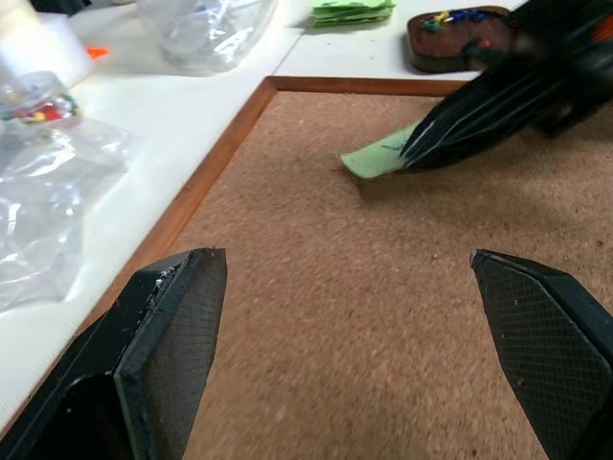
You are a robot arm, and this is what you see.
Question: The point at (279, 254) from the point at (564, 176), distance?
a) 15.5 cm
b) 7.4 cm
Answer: a

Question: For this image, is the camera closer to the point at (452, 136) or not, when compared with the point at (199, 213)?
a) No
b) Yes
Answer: b

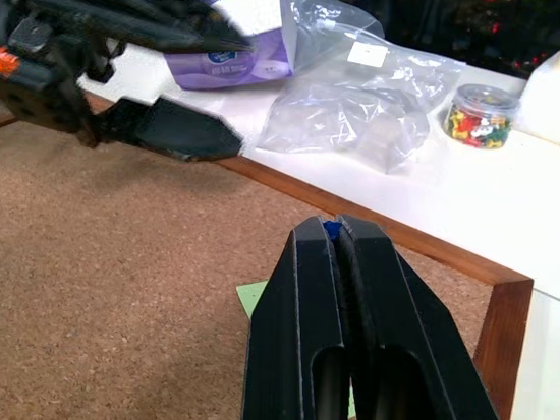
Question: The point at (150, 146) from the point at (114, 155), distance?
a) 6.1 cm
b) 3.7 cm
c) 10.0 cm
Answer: c

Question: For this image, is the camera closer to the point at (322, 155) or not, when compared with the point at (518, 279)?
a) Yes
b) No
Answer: b

